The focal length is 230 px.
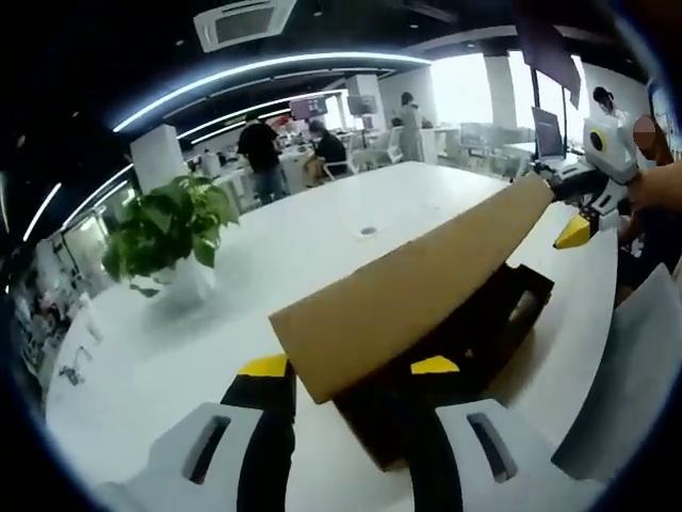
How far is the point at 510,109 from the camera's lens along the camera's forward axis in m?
2.980

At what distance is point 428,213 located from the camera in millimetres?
622

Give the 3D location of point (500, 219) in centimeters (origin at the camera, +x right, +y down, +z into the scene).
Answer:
(11.1, -2.6, 13.8)

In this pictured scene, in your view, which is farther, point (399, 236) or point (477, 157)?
point (477, 157)

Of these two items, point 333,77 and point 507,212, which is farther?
point 333,77

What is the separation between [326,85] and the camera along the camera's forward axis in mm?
5278

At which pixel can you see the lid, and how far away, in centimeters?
(426, 288), 10.1 centimeters

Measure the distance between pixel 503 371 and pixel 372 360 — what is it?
259mm

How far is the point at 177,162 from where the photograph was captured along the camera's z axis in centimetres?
371.6

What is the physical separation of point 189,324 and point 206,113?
6.320 m

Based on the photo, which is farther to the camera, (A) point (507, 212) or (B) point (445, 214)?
(B) point (445, 214)

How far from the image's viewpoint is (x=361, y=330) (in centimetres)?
8.7

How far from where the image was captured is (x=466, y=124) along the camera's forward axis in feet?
12.005

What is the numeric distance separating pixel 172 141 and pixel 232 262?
213.86 inches

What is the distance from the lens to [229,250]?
66.8 centimetres

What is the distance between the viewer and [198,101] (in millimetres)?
3211

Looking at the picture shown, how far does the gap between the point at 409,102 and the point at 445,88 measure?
2.361m

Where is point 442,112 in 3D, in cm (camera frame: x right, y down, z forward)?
(222.4, -336.5, 426.1)
